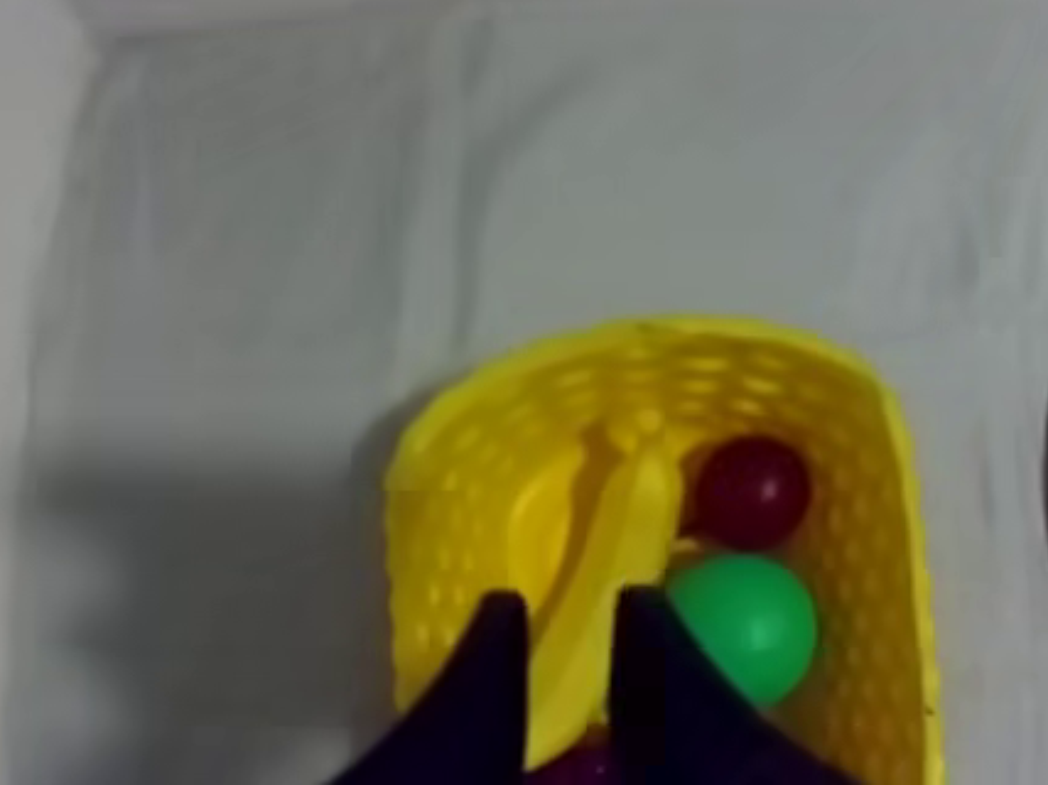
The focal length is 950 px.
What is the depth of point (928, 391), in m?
0.424
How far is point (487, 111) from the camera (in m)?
0.491
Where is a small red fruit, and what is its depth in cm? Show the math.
Location: (752, 494)
Edge pixels: (692, 476), (805, 508)
Size in the image = √((805 - 692)² + (508 - 476)²) = 117 px
Actual size ≈ 4.9 cm
Distance from the camera = focal length · actual size / size in the image = 950 · 4.9 / 117 = 39.8 cm
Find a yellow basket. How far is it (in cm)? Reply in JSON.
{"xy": [460, 477], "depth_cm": 36.7}
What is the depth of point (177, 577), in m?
0.433
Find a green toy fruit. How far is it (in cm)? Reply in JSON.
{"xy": [747, 624], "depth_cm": 34.1}
